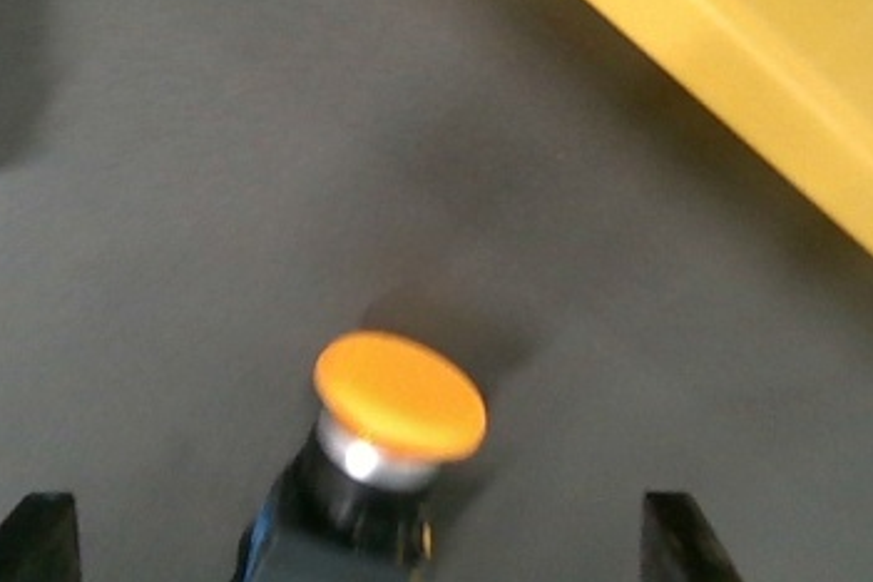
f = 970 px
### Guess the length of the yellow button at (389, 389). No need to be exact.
approximately 4 cm

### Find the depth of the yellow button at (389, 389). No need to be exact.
approximately 21 cm

